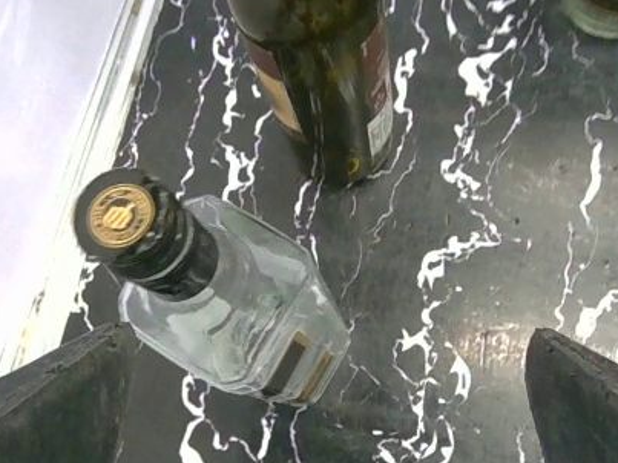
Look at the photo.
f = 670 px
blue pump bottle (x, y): not in frame
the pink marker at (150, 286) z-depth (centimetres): no pink marker in view
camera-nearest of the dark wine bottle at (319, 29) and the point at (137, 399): dark wine bottle at (319, 29)
